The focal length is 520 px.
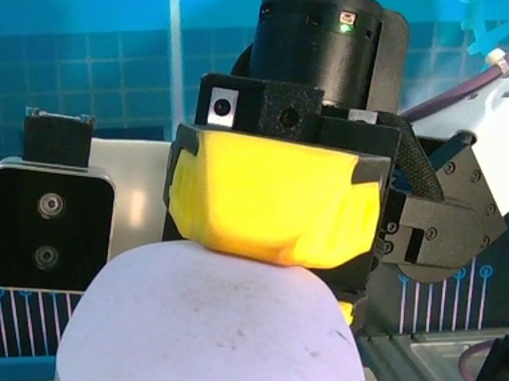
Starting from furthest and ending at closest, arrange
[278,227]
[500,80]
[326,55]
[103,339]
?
[500,80]
[326,55]
[278,227]
[103,339]

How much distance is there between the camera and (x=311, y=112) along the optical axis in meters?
0.17

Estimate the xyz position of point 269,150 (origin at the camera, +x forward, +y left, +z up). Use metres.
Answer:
(0.109, -0.003, 0.008)

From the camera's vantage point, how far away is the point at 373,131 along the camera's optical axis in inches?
6.27

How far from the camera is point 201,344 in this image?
65mm

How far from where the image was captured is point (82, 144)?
17.2 centimetres

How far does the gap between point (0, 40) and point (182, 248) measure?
0.59 metres

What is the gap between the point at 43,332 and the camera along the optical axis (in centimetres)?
66.1

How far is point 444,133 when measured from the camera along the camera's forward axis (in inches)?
11.44

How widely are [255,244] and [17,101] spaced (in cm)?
58.9

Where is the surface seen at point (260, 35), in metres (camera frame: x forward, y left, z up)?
(0.246, -0.002, 0.072)

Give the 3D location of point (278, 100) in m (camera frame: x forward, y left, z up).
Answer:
(0.167, -0.007, 0.028)

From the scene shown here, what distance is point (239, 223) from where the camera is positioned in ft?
0.31

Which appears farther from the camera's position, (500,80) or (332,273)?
(500,80)

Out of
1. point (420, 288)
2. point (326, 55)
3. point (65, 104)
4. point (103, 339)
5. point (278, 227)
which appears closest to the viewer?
point (103, 339)

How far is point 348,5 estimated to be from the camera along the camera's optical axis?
23.1 centimetres

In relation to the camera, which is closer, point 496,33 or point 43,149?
point 43,149

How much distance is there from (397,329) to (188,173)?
0.66 m

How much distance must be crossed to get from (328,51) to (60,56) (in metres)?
0.45

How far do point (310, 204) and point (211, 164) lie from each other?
2.1 centimetres

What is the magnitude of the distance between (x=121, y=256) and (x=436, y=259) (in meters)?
0.20

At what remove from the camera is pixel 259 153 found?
0.353 ft
